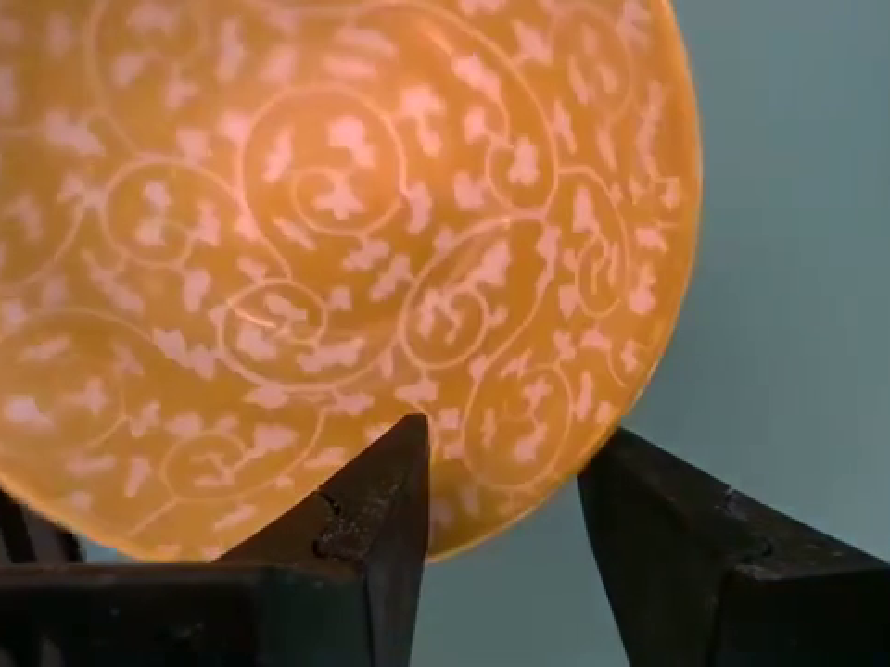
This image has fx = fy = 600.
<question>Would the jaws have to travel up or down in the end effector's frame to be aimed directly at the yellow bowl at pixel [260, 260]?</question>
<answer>up</answer>
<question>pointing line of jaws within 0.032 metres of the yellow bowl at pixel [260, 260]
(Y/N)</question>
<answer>N</answer>
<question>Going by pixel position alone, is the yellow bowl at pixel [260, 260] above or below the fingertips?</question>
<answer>above</answer>
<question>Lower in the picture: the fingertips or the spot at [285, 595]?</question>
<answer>the spot at [285, 595]</answer>
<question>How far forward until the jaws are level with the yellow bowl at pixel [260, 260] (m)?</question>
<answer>0.031 metres</answer>
